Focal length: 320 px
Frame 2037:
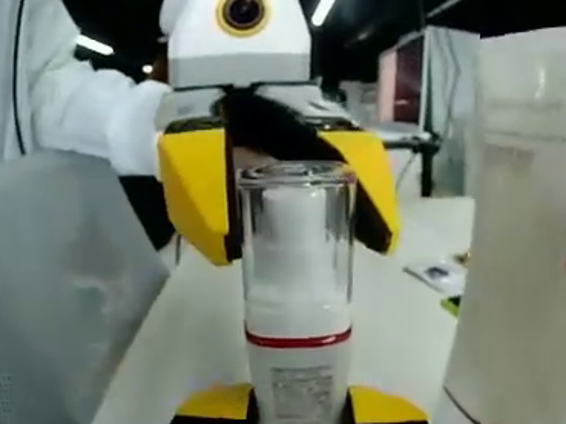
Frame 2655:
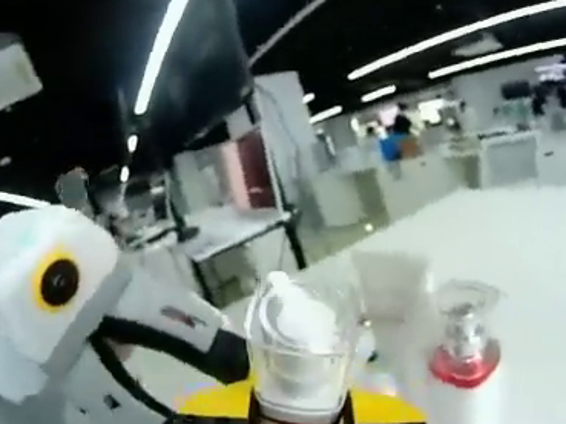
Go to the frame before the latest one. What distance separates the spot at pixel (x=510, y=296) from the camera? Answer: About 3.5 inches
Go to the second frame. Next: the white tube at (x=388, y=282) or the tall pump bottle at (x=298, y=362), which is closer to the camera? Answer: The tall pump bottle
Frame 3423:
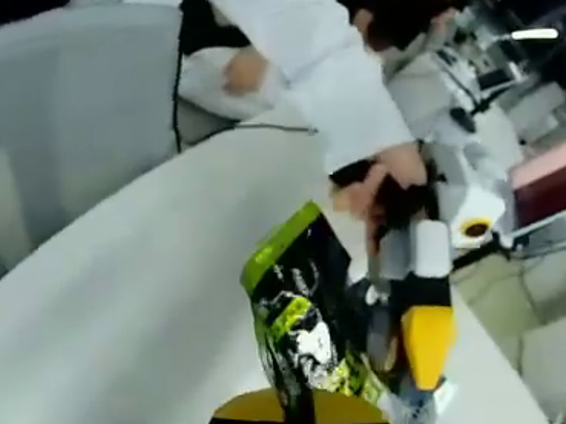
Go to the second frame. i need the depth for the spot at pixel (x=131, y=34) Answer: About 98.4 inches
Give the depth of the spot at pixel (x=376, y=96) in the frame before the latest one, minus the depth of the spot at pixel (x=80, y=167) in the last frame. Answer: 185.3 inches
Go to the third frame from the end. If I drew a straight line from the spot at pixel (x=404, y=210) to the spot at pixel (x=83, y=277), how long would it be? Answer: About 19.9 inches
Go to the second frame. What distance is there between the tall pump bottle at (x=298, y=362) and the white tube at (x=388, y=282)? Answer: About 5.2 inches
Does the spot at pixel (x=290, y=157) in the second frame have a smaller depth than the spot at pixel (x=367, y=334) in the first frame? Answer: No
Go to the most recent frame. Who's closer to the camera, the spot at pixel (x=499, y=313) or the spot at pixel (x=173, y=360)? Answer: The spot at pixel (x=173, y=360)
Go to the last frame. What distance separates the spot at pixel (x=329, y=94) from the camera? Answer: About 9.5 inches
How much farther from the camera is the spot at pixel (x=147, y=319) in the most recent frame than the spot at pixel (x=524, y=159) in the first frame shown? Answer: 7.2 inches
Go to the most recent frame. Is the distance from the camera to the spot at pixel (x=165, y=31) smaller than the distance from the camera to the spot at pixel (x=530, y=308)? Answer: Yes
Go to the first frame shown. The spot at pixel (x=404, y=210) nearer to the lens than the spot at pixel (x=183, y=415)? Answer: No
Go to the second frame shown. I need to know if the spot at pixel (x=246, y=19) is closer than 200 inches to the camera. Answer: Yes
